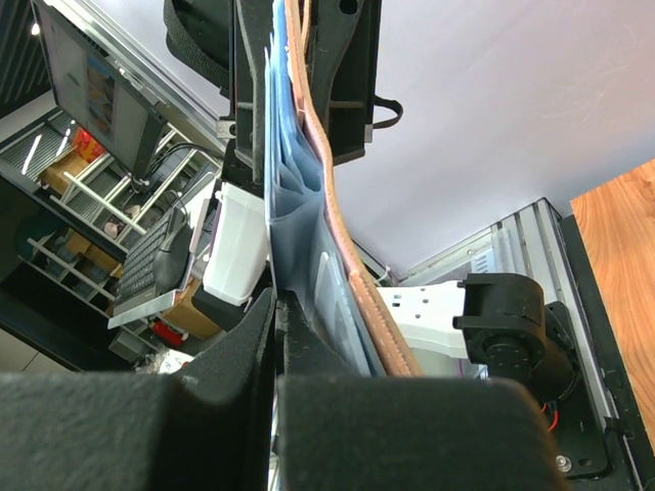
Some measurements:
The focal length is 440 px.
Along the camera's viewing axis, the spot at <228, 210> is 37.7cm out.
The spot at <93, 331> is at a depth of 417.2cm.
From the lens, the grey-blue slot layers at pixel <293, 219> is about 11.9cm away.
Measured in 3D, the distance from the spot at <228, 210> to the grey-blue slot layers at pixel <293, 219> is 27.0cm.
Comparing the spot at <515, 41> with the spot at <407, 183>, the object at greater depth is the spot at <407, 183>.
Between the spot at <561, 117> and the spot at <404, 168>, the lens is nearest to the spot at <561, 117>.
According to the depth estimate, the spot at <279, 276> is 13.3cm from the camera.
